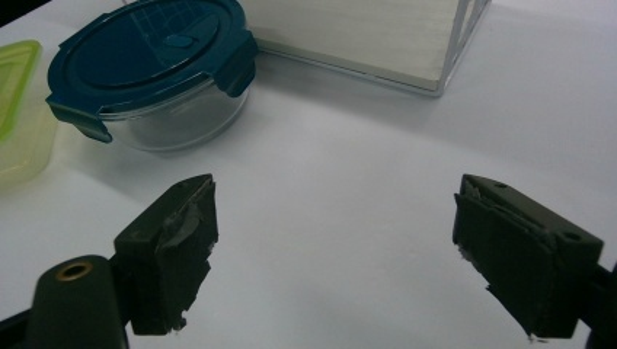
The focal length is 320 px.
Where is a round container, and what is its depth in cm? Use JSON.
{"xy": [153, 66], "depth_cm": 20.8}
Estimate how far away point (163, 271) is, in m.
0.067
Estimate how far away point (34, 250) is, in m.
0.217
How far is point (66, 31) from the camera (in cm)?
40.3
